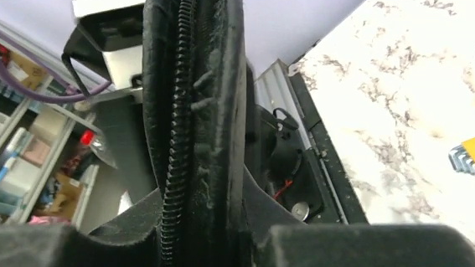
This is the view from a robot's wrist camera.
<question>what is distance of the black pouch to the camera
In centimeters, please. Answer in a sentence.</question>
<answer>The estimated depth of the black pouch from the camera is 8.0 centimetres.</answer>
<question>how far left-right is the black pouch relative to the hand
In centimeters, please. Answer in a sentence.</question>
<answer>The left/right displacement of the black pouch relative to the tool tip is 0.2 centimetres left.</answer>
